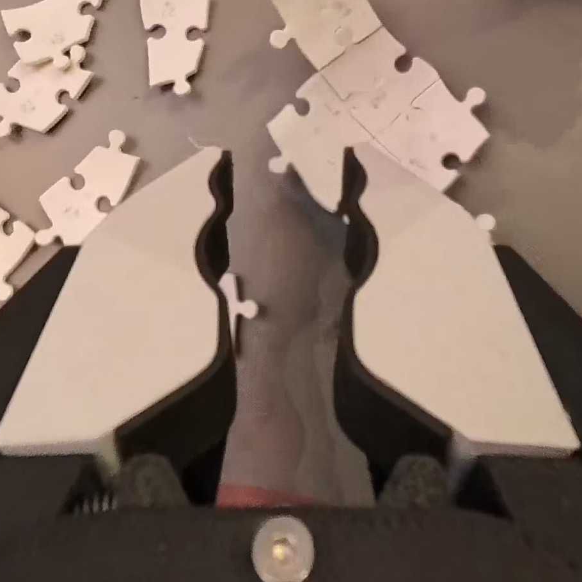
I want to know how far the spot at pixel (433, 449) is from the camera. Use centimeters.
I'd say 6.9 cm.
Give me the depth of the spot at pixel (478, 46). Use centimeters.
Roughly 15.7 cm.
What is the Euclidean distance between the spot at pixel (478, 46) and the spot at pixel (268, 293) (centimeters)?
Looks like 10.7 cm.
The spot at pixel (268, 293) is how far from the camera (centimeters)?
I'd say 17.1 cm.
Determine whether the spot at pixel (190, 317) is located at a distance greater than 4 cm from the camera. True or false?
true
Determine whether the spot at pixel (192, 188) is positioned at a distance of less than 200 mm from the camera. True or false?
true
